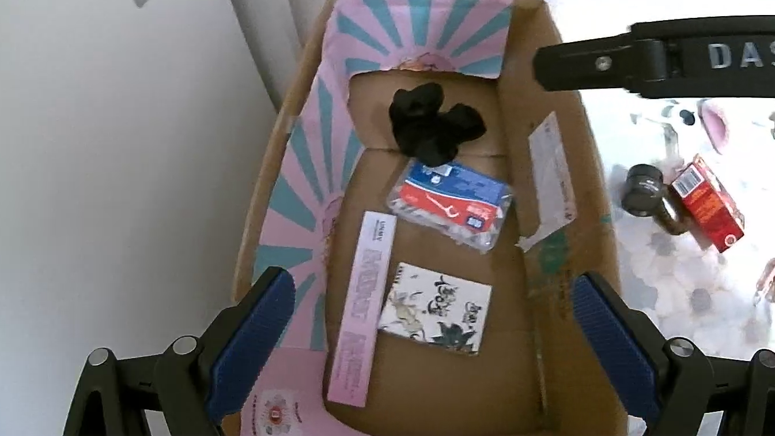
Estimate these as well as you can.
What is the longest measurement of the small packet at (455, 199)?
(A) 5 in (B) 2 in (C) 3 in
(C) 3 in
